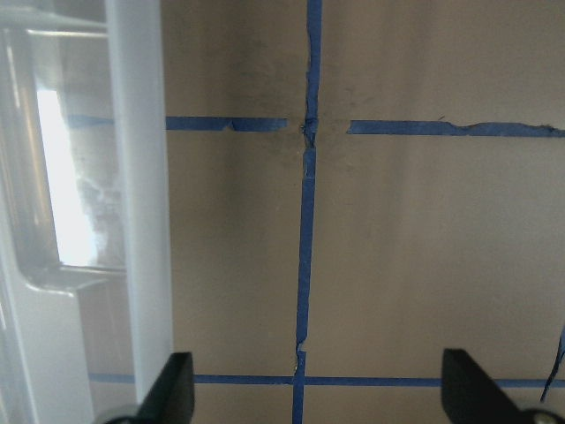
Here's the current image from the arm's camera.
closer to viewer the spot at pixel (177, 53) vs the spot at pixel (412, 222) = the spot at pixel (177, 53)
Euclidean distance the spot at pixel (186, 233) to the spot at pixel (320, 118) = 14.0 cm
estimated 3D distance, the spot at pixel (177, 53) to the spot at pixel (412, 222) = 21.7 cm
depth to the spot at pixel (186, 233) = 33.1 cm
